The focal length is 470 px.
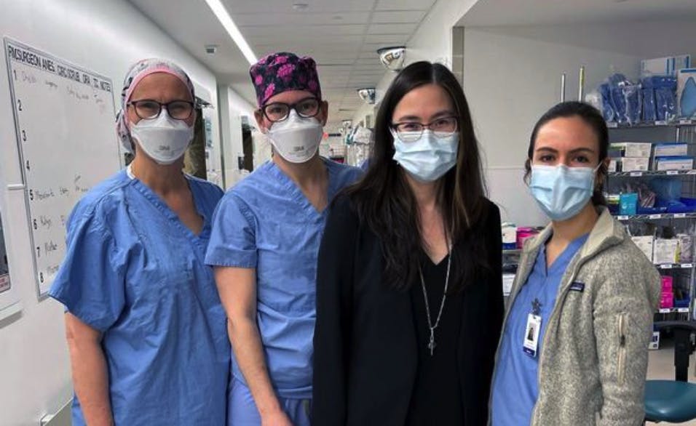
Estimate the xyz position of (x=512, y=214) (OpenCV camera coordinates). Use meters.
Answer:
(1.36, 0.01, 3.86)

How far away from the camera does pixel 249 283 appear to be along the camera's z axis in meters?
1.09

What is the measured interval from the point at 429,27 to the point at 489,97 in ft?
3.55

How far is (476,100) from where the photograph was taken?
3.76 m

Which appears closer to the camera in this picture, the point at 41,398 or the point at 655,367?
the point at 41,398

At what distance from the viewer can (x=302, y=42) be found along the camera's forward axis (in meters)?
5.27

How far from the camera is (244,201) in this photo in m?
1.13

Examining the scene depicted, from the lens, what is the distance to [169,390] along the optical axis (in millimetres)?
1132

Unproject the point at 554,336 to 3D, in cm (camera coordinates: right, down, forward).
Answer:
(45, 27, 102)

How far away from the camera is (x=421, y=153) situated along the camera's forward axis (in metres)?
1.07

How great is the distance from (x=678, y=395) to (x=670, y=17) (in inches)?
121

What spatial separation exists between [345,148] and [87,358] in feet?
17.9

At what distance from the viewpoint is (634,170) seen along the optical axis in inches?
133

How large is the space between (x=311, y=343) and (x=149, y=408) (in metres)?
0.42

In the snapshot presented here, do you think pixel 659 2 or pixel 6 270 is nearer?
pixel 6 270

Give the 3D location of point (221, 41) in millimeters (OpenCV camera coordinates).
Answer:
(-1371, -1869, 5102)

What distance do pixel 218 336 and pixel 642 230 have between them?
11.7 feet

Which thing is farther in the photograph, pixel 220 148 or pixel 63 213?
pixel 220 148

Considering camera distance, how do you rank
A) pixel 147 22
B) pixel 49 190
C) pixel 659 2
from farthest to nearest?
pixel 147 22, pixel 659 2, pixel 49 190

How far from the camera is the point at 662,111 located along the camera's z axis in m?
3.43

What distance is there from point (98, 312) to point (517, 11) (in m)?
3.25

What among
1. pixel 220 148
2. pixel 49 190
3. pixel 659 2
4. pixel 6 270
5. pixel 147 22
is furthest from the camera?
pixel 220 148

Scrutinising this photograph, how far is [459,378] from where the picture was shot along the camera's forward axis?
3.41ft
